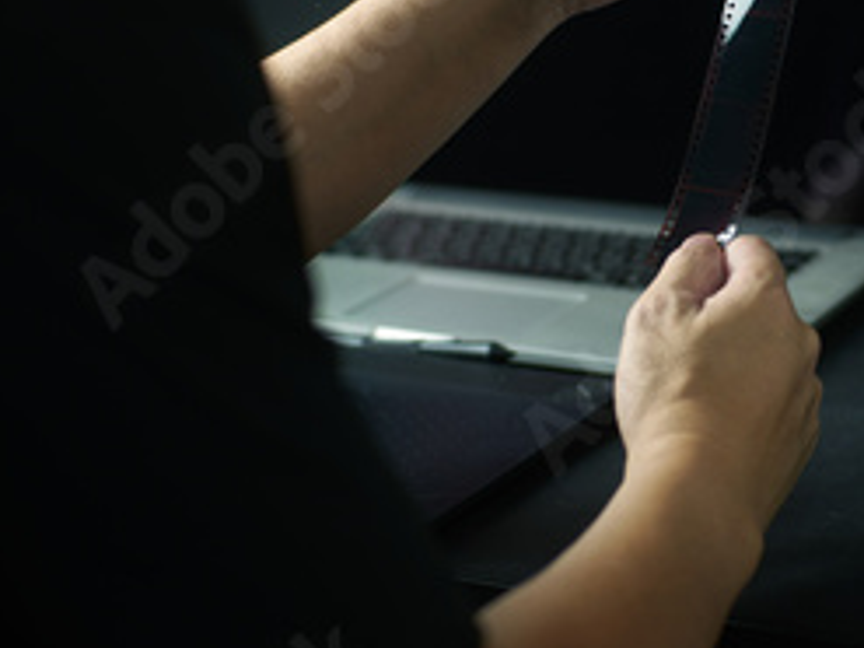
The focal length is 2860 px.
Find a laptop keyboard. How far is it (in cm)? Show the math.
Location: (515, 246)
Endpoints: (334, 246), (799, 267)
Apparent size = sqrt((799 - 334)**2 + (267 - 246)**2) = 465 px
True size ~ 26.7 cm
Distance from the camera = focal length * true size / apparent size = 2860 * 26.7 / 465 = 164.2 cm
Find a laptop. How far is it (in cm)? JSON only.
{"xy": [641, 110], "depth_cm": 165.5}
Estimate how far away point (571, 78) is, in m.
1.666
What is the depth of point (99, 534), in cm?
96.7
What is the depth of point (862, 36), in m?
1.619
